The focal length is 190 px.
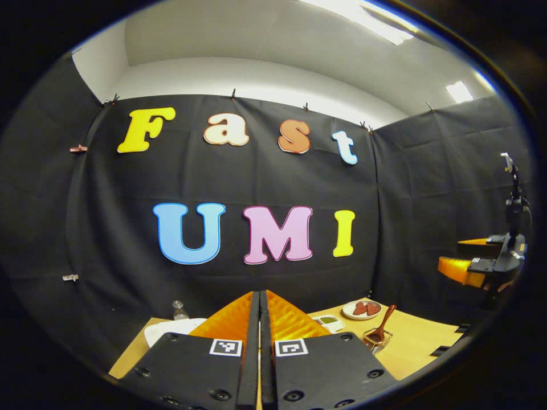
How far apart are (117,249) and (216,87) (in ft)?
3.976

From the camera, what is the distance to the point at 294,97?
1.122m

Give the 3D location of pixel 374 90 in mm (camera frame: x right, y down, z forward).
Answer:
(1352, -1662, 1625)

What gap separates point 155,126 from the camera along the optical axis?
0.740 meters

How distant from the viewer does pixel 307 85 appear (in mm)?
1218

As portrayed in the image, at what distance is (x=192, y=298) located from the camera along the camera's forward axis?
688mm

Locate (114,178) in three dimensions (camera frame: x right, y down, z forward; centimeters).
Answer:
(-77.1, -15.6, 62.8)

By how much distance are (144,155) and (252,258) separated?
2.563 feet

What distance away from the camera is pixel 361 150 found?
120.6 cm

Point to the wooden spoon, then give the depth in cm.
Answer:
[383, 322], 42.4 cm

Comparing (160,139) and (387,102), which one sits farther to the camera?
(387,102)

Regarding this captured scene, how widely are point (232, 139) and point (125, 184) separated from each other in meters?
0.604

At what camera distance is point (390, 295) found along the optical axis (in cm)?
92.2

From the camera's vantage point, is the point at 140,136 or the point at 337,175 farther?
the point at 337,175

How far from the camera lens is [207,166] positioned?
2.667 ft

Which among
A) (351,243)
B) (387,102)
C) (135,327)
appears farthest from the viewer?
(387,102)

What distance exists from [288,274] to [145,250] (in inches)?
27.56

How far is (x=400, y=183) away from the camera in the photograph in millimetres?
1076
